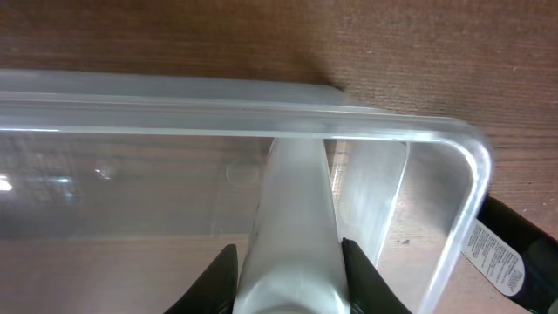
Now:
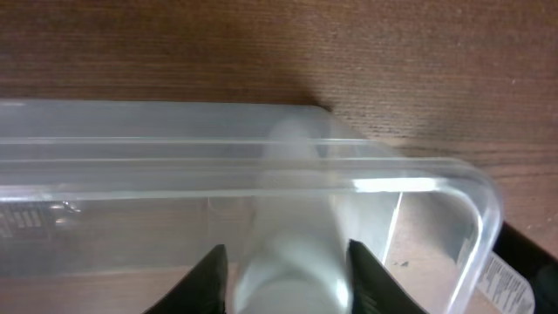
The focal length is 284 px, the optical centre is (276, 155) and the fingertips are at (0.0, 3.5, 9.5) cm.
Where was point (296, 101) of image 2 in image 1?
[312, 81]
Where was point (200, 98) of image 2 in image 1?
[223, 75]
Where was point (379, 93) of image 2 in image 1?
[388, 76]
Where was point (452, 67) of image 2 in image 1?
[457, 53]
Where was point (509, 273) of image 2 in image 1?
[503, 247]
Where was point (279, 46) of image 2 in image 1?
[298, 30]
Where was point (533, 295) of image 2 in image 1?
[524, 266]
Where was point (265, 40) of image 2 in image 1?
[285, 23]
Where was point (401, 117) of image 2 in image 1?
[407, 99]
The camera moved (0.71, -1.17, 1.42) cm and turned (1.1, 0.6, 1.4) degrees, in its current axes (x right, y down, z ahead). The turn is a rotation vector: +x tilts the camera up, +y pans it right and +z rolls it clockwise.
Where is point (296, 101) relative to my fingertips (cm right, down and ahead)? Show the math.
Same point in image 1: (312, 81)
Lens distortion: small
With the camera's turn undone = (312, 81) rotated by (-1.1, -0.6, -1.4) degrees = (307, 86)
Disparity in y = 86 - 101 = -15 px
Pixels from centre = 86 - 155 = -69 px
Depth = (focal length × move down - pixels from centre × move ahead) / disparity = (284 × (-1.17) - (-69) × 1.42) / (-15) = (-332.28 - (-97.98)) / (-15) = -234.3 / (-15) = 15.6 cm
Right of the camera = (x - centre x) × depth / focal length = (296 - 276) × 15.6 / 284 = 1.1 cm
Down from the camera = (y - centre y) × depth / focal length = (101 - 155) × 15.6 / 284 = -3.0 cm
From the fingertips = (right, down, depth) - fingertips = (1.1, -3.0, 15.6) - (0.0, 3.5, 9.5) = (1.1, -6.5, 6.1) cm
Between the fingers? no
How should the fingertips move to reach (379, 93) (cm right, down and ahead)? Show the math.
Same point in image 1: (388, 76)
Lens distortion: small, but the shift is too small to rely on once the turn is undone
Estimated depth ≈ 16.0 cm
Right of the camera = (x - centre x) × depth / focal length = (379 - 276) × 16.0 / 284 = 5.8 cm
Down from the camera = (y - centre y) × depth / focal length = (93 - 155) × 16.0 / 284 = -3.5 cm
From the fingertips = (right, down, depth) - fingertips = (5.8, -3.5, 16.0) - (0.0, 3.5, 9.5) = (5.8, -7.0, 6.5) cm
Between the fingers? no
